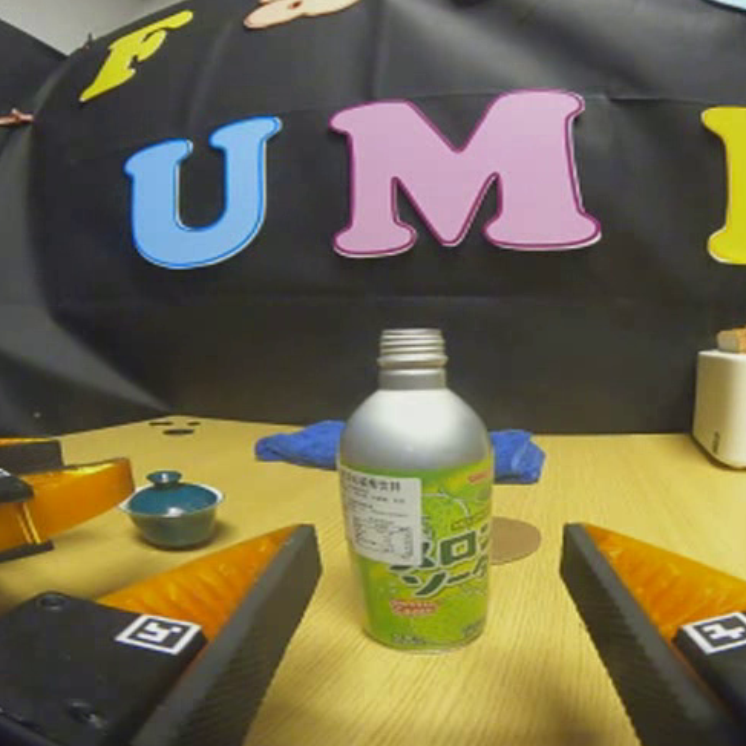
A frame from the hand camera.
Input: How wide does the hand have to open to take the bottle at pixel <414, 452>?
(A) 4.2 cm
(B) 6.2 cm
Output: B
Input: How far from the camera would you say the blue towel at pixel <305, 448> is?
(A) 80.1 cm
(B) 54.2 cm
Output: B
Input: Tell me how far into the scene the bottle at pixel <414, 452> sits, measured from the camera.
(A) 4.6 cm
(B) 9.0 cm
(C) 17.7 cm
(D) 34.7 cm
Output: C
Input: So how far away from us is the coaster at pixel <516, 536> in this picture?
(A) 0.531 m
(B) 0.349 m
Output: B
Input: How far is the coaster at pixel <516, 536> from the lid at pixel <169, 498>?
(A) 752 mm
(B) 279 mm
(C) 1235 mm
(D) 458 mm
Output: B
